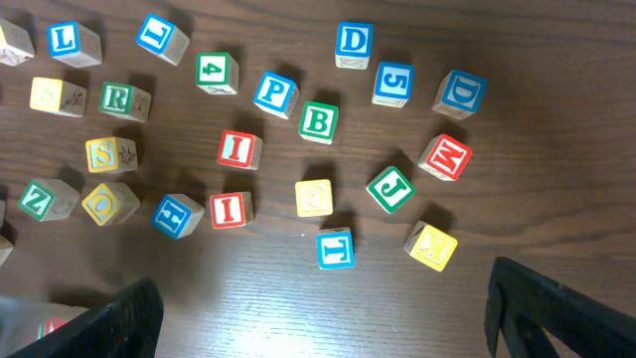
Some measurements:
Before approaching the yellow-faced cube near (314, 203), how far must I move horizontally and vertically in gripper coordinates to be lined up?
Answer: left by 0.2 cm, down by 6.5 cm
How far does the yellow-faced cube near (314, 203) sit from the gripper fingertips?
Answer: approx. 18.4 cm
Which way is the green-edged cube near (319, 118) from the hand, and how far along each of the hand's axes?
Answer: right by 0.3 cm, up by 0.1 cm, forward by 20.3 cm
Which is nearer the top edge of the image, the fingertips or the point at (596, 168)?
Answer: the point at (596, 168)
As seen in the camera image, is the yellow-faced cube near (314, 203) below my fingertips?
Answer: no
